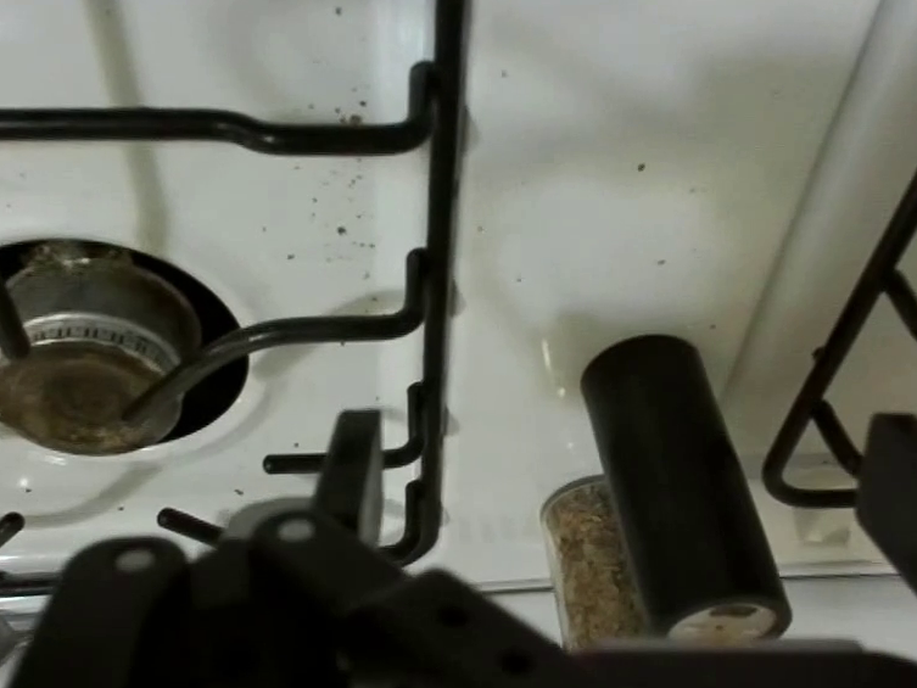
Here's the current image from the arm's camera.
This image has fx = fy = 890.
the slim matte-black cylinder at <700, 557> camera distance = 24.1 cm
the slim matte-black cylinder at <700, 557> width (real) = 3.9 cm
